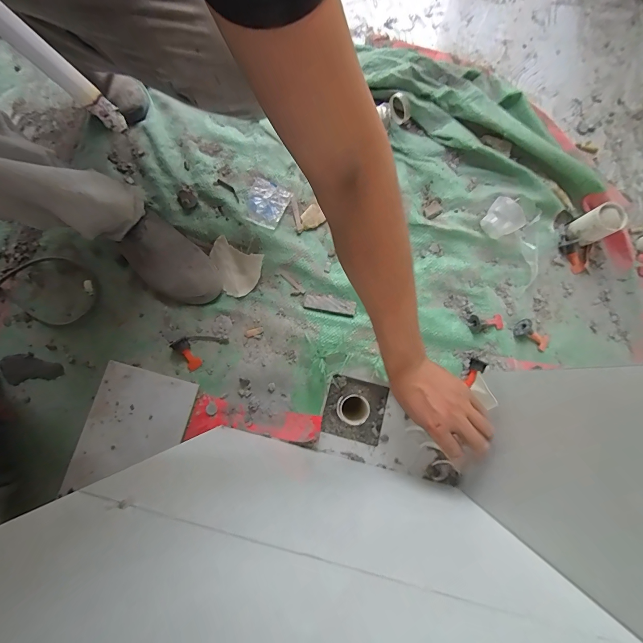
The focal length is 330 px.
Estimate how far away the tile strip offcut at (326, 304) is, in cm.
57.3
